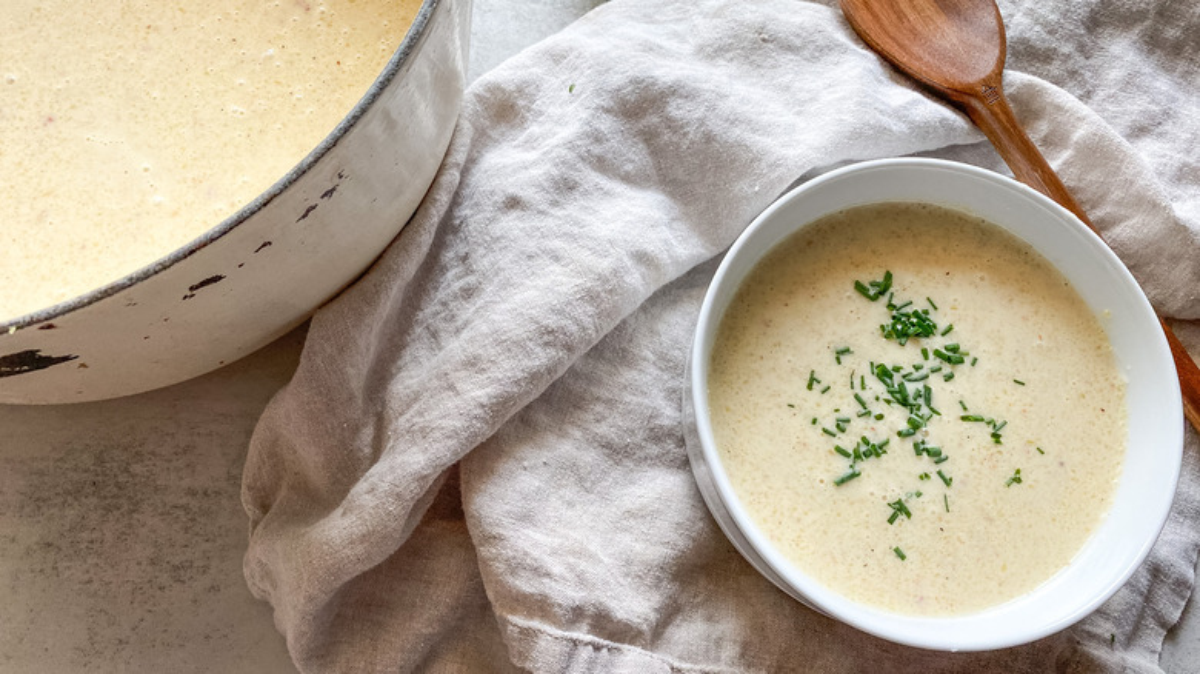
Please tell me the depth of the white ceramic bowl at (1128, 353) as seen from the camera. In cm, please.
53.4 centimetres.
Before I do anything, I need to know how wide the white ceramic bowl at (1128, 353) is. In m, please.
0.154 metres.
